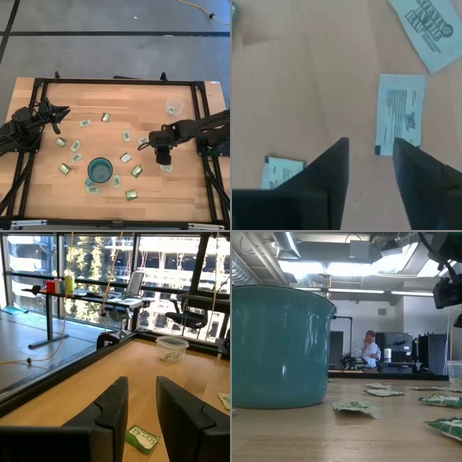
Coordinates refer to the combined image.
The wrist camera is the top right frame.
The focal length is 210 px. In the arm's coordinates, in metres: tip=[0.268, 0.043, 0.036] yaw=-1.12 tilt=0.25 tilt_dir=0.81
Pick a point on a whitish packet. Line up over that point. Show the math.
Whitish packet: pixel (401, 114)
Going straight down, the gripper lands at: (372, 134)
Offset right in the image ~ 0.019 m
Offset up in the image ~ 0.015 m
Image right, in the arm's axes = (cos(yaw), sin(yaw)) = (cos(-1.12), sin(-1.12)) = (0.436, -0.900)
Image up, in the arm's axes = (-sin(yaw), cos(yaw)) = (0.900, 0.436)
Move = offset right * image right + offset up * image up = 0.019 * (0.436, -0.900) + 0.015 * (0.900, 0.436) = (0.022, -0.011) m
Target = tip + move = (0.268, 0.043) + (0.022, -0.011) = (0.290, 0.032) m
Distance to move = sqrt(0.022**2 + (-0.011)**2) = 0.025 m
Lined up before the move (within 0.02 m)? 0.025 >= 0.02, so no
